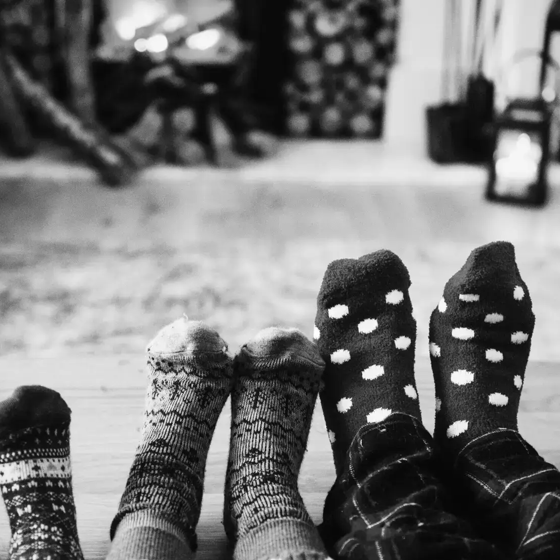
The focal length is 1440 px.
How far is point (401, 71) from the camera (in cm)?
309.6
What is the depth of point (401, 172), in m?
2.972
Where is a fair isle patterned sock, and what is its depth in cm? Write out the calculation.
Position in the image: (176, 431)
Edge pixels: (156, 528), (199, 322)
Size in pixels = sqrt((199 - 156)^2 + (528 - 322)^2) = 210 px
True size: about 21.1 cm
Depth = focal length * true size / size in pixels = 1440 * 21.1 / 210 = 144.7 cm
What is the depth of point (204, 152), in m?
3.067
